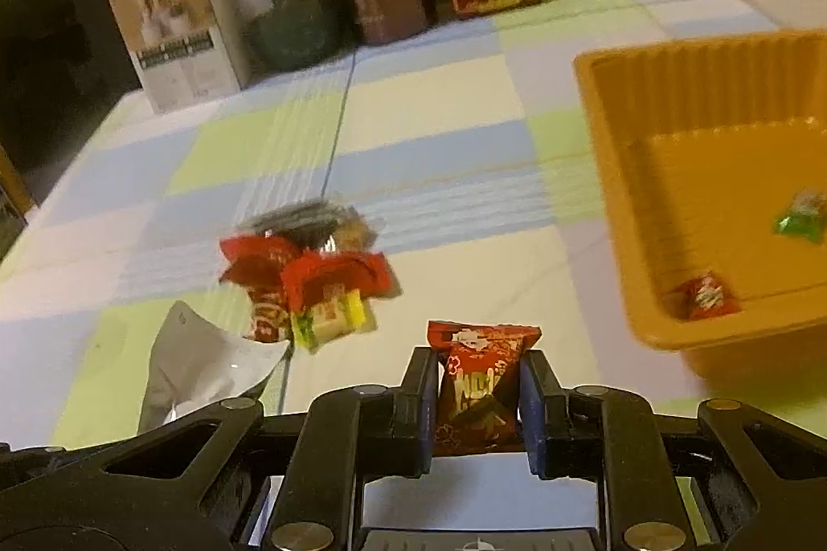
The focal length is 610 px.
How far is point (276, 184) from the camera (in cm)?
50.5
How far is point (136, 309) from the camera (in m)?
0.40
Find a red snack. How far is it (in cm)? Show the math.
Location: (351, 271)
Edge pixels: (283, 286), (388, 264)
Apparent size = sqrt((388 - 283)^2 + (286 - 264)^2) = 107 px
True size ≈ 6.9 cm
Distance = focal length * true size / apparent size = 610 * 6.9 / 107 = 39.3 cm
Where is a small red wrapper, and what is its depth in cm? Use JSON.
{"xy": [476, 354], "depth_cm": 13.8}
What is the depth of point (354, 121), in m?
0.56
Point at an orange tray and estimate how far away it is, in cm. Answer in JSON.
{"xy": [709, 133], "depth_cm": 42.6}
